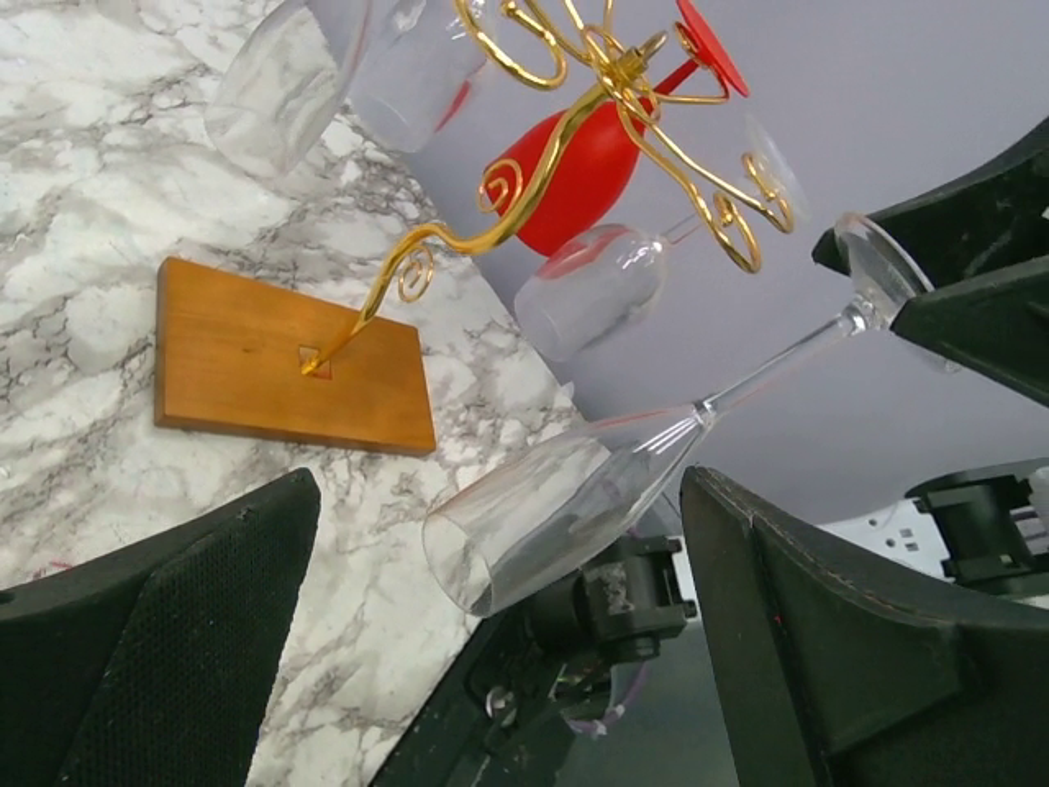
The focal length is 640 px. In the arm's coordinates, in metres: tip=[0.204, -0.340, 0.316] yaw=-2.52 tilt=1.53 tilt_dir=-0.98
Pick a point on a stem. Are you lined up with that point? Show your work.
Stem: at (849, 323)
Going straight down, the gripper lands at: (96, 698)
Gap right in the picture ≈ 0.115 m
Gap up in the picture ≈ 0.086 m
Picture right, in the arm's axes = (cos(yaw), sin(yaw)) = (cos(-2.52), sin(-2.52)) = (-0.813, -0.582)
Picture up, in the arm's axes = (-sin(yaw), cos(yaw)) = (0.582, -0.813)
Move = gap right * picture right + gap up * picture up = 0.115 * (-0.813, -0.582) + 0.086 * (0.582, -0.813) = (-0.043, -0.137) m
Target = tip + move = (0.204, -0.340) + (-0.043, -0.137) = (0.161, -0.477) m
Distance to move = sqrt((-0.043)^2 + (-0.137)^2) = 0.144 m
Lined up (within 0.02 m)? 0.144 >= 0.02, so no
